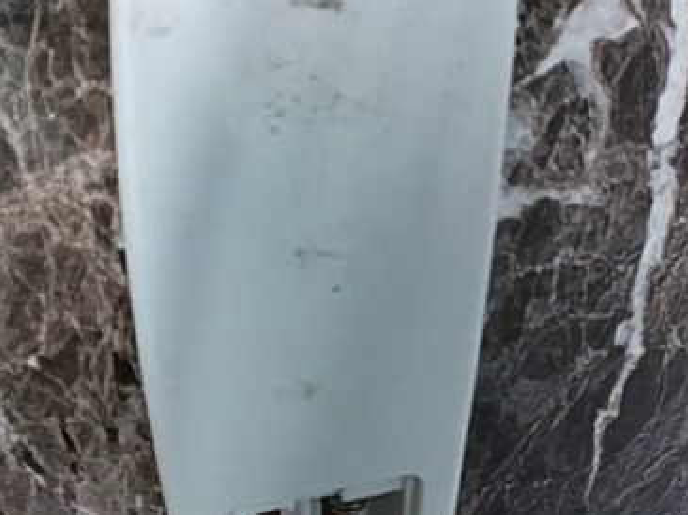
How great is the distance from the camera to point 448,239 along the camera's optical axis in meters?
0.061

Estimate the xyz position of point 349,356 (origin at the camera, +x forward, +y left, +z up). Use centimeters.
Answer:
(6.3, -0.1, -1.0)

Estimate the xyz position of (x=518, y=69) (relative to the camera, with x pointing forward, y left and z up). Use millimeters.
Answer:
(79, -22, 24)

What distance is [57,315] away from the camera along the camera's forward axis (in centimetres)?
7.5

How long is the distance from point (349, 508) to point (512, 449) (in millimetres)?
40

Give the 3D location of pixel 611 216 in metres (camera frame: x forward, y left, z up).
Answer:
(0.091, -0.040, 0.007)

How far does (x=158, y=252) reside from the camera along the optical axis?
5.4cm

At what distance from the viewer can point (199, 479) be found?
6.3 cm

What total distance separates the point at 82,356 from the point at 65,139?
0.091ft

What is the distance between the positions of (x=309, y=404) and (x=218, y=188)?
0.078 feet

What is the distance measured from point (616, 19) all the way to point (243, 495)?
3.02 inches

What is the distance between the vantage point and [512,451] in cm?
10.4

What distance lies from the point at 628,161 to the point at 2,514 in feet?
0.349

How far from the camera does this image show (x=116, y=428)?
3.25 inches

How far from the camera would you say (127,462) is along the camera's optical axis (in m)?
0.085

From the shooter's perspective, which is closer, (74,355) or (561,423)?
(74,355)

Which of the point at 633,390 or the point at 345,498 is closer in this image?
the point at 345,498

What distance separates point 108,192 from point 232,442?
0.104 ft

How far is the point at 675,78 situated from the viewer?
0.085 meters

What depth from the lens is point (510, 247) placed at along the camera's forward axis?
88mm

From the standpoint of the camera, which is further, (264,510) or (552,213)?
(552,213)
